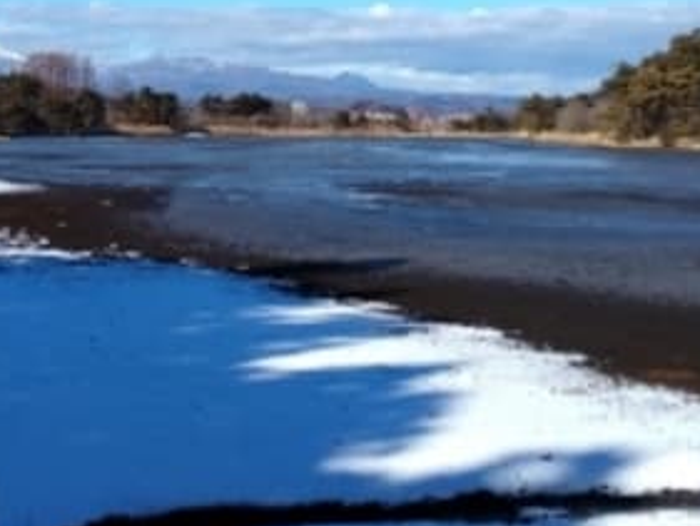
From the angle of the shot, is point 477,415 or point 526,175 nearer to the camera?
point 477,415

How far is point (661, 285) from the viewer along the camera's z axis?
2182cm

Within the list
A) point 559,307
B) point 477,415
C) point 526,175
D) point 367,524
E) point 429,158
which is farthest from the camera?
point 429,158

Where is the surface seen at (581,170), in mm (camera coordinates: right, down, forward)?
(9288, -3725, 59358)

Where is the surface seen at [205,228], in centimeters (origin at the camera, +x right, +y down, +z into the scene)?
(-303, -73, 3027)

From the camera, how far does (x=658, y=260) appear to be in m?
25.2

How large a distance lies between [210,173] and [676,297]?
114ft

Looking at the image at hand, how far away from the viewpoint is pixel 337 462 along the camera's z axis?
10875mm

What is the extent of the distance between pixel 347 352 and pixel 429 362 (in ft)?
3.18

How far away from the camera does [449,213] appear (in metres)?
35.4

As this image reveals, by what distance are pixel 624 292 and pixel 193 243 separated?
9278mm

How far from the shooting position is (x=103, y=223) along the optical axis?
101ft

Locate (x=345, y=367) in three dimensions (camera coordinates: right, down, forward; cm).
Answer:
(-5, 103, 1440)

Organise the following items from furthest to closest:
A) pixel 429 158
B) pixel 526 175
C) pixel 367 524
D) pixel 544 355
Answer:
pixel 429 158 → pixel 526 175 → pixel 544 355 → pixel 367 524

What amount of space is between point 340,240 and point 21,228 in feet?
21.4

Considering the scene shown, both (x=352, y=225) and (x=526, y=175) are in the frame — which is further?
(x=526, y=175)

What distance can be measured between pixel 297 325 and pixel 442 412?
4.79m

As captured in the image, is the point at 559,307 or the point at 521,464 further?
the point at 559,307

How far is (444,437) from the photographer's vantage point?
11.7 meters

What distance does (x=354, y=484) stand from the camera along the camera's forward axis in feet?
33.9

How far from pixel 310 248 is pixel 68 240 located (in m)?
4.55

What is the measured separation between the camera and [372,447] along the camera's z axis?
1134cm

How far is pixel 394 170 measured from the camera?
2287 inches
